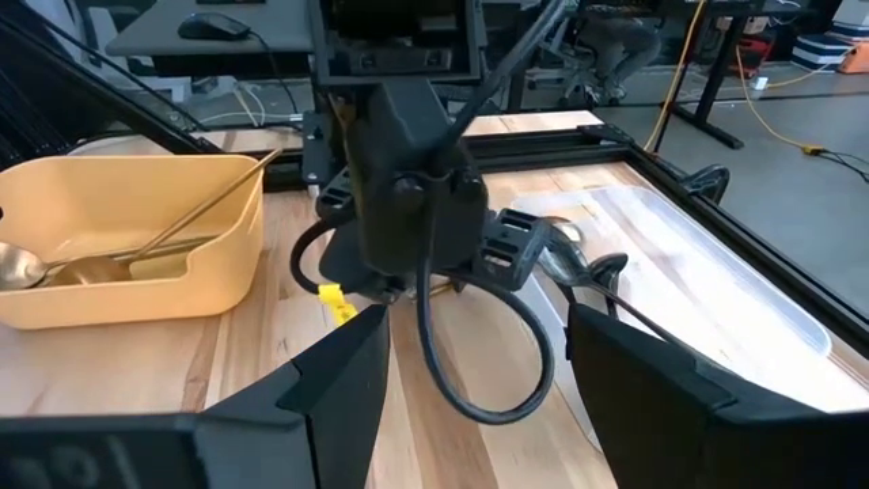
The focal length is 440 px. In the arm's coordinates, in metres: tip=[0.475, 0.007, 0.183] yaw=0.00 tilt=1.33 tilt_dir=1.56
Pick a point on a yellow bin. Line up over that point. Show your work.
Yellow bin: pixel (88, 204)
Spot straight below the gripper: below the image
Gap right in the image ≈ -0.333 m
Gap up in the image ≈ 0.269 m
Image right, in the arm's axes = (cos(yaw), sin(yaw)) = (cos(0.00), sin(0.00)) = (1.000, 0.000)
Image up, in the arm's axes = (-sin(yaw), cos(yaw)) = (0.000, 1.000)
Move = gap right × image right + gap up × image up = -0.333 × (1.000, 0.000) + 0.269 × (0.000, 1.000) = (-0.333, 0.269) m
New position = tip + move = (0.475, 0.007) + (-0.333, 0.269) = (0.142, 0.276) m
Distance to move = √((-0.333)² + 0.269²) = 0.428 m
Lined up before moving (within 0.02 m)? 0.428 ≥ 0.02, so no
